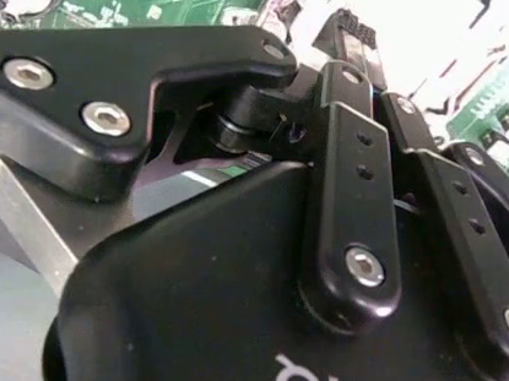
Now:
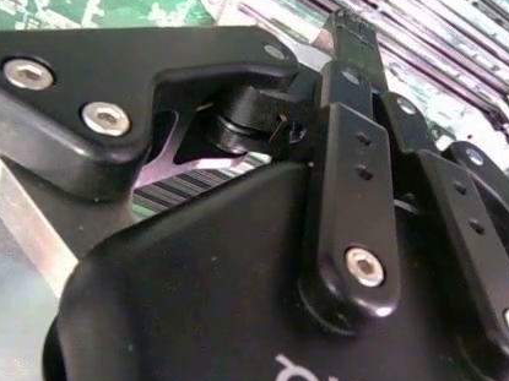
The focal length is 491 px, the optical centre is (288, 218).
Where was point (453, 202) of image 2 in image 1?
on the gripper
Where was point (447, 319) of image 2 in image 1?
on the gripper
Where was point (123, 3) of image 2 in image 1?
out of view
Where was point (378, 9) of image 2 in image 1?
out of view
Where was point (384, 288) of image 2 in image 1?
on the gripper
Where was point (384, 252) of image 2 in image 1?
on the gripper
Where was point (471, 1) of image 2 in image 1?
out of view
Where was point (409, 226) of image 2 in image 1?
on the gripper
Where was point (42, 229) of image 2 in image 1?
on the gripper
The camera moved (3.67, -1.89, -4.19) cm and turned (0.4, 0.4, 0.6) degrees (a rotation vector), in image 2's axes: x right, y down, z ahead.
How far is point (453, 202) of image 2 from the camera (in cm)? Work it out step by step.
In image 1: it moves with the camera, so can't triangulate
Estimated depth: about 8.6 cm
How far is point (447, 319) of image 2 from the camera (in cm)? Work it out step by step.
In image 1: it moves with the camera, so can't triangulate
Estimated depth: about 7.3 cm
